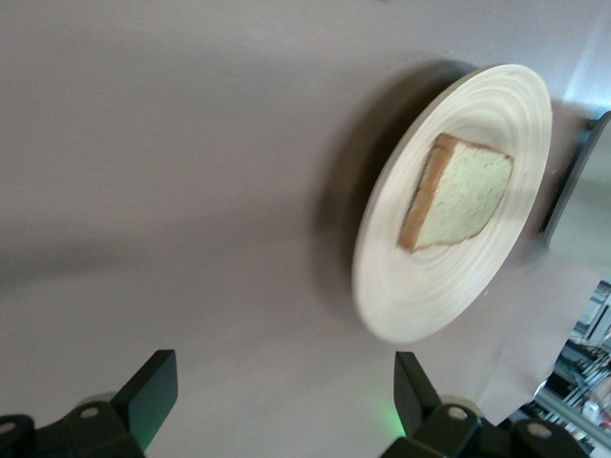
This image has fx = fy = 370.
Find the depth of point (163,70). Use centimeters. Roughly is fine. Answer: approximately 20 cm
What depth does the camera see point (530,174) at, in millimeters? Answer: approximately 444 mm
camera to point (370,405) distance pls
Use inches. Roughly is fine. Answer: approximately 21 in
